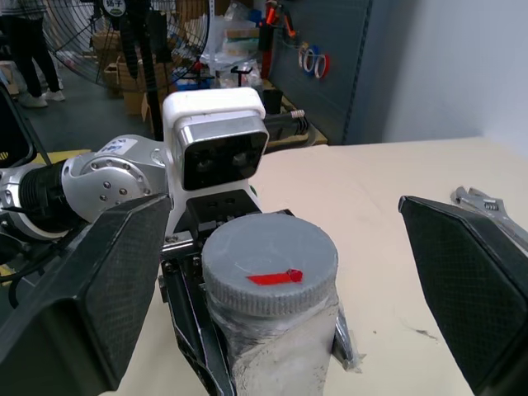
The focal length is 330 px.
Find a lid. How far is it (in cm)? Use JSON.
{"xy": [272, 243], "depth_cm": 10.2}
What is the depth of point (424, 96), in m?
0.88
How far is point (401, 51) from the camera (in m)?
0.91
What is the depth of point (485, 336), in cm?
6.5
